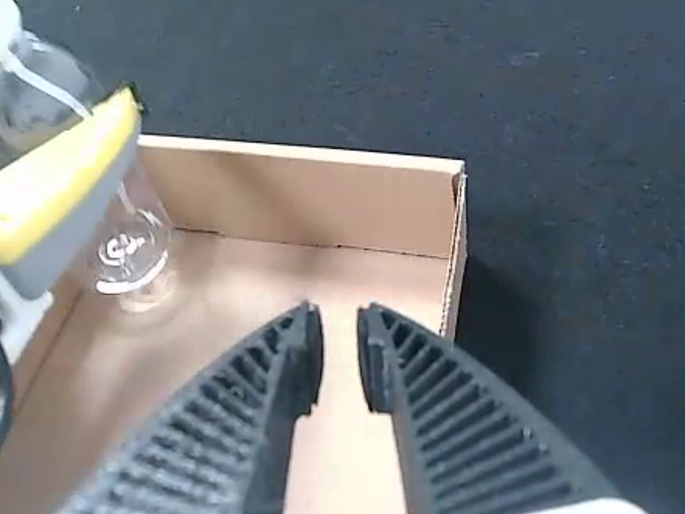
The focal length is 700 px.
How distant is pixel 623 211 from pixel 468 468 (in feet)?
0.690

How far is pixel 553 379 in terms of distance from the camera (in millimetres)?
243

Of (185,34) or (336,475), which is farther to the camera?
(185,34)

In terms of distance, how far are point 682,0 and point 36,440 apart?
0.346m

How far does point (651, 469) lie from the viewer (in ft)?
0.727

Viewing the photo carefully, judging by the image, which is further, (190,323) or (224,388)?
(190,323)

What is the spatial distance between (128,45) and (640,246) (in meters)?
0.277

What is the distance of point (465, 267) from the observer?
0.272 m

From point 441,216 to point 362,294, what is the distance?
46mm

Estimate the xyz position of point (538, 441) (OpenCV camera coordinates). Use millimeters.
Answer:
(27, 25, 95)

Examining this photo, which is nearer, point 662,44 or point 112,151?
point 112,151

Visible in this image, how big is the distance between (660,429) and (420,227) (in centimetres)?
10.8

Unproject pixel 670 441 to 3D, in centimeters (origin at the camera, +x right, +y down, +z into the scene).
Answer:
(10.7, 6.1, 22.5)

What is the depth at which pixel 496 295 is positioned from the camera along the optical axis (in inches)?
10.39

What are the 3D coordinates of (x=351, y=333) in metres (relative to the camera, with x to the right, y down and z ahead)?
(0.004, 0.028, 0.264)

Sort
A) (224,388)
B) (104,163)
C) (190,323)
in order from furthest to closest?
(190,323) → (104,163) → (224,388)

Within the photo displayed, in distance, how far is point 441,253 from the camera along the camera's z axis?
271 millimetres

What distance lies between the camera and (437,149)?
12.09 inches

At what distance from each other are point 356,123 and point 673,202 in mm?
143

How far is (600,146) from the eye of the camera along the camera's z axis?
29.3cm

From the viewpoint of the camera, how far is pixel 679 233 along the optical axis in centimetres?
26.5

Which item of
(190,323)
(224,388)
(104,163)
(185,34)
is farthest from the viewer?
(185,34)

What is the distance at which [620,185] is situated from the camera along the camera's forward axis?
0.922 ft
